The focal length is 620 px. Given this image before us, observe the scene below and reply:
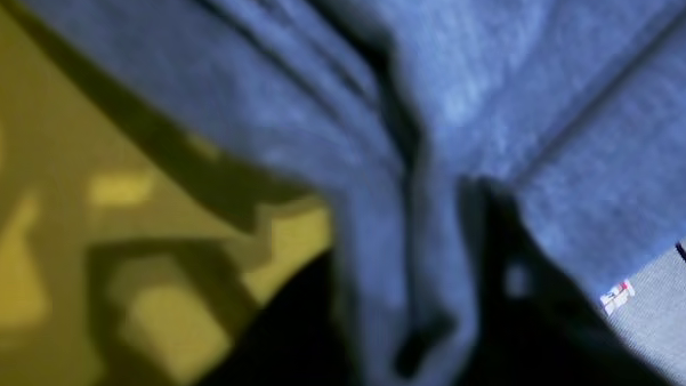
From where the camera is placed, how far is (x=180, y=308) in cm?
16.2

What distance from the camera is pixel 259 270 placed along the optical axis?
16.3 centimetres

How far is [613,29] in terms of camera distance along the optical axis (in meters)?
0.143

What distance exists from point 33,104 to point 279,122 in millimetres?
61

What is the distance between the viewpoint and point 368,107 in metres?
0.130

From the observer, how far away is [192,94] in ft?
0.438

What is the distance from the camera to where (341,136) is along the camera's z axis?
12.9 centimetres

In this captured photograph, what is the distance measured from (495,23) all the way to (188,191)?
8.3 centimetres

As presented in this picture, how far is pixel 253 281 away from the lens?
163 millimetres

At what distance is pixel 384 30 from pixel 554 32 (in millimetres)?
42

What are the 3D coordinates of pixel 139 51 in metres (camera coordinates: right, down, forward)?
(-0.040, -0.028, 0.134)

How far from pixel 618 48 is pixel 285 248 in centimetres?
9.5

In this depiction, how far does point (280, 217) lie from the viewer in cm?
16.1

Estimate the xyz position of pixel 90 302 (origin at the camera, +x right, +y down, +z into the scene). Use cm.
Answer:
(-6.1, 2.7, 16.0)

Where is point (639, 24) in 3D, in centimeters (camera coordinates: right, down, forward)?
(7.0, -4.0, 14.3)

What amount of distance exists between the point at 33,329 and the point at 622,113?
15.1 cm

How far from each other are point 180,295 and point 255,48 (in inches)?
2.62

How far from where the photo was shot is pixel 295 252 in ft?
0.535
